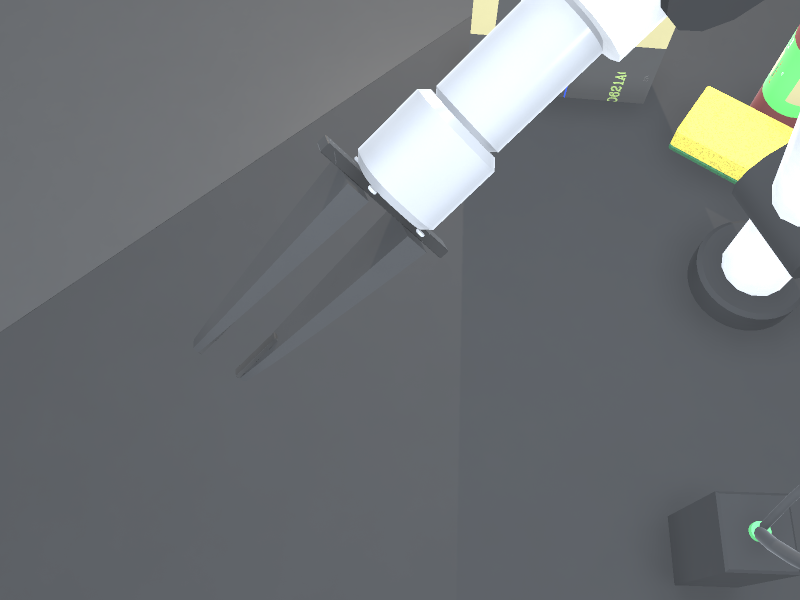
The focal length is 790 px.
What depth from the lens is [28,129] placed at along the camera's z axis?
1.586m

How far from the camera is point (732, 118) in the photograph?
798 mm

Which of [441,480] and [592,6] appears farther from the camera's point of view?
[441,480]

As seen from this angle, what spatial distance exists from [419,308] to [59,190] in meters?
1.051

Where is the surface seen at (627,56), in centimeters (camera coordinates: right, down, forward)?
(22.6, -24.2, 78.4)

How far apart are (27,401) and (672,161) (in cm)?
67.4

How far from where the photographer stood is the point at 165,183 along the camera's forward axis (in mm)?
1528

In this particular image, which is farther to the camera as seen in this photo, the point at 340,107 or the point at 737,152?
the point at 340,107

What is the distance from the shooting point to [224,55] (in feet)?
5.428

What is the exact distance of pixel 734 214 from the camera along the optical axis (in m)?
0.790

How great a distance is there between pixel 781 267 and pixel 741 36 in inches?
13.84

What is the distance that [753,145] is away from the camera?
0.784m

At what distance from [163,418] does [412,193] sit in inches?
17.37

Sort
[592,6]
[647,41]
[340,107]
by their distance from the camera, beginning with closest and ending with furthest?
[592,6] → [647,41] → [340,107]

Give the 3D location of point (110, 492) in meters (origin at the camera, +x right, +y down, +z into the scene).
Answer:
(-0.253, 0.168, 0.688)

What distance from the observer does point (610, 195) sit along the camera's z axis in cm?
80.1

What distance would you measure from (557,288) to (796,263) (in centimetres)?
21.7

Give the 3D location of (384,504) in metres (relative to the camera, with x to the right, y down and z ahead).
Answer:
(-0.013, 0.176, 0.679)

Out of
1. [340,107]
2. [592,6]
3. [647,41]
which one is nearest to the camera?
[592,6]

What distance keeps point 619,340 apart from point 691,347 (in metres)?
0.066

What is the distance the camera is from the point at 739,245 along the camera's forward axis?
688 millimetres

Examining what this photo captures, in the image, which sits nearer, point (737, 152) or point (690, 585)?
point (690, 585)

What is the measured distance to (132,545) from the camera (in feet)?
2.195
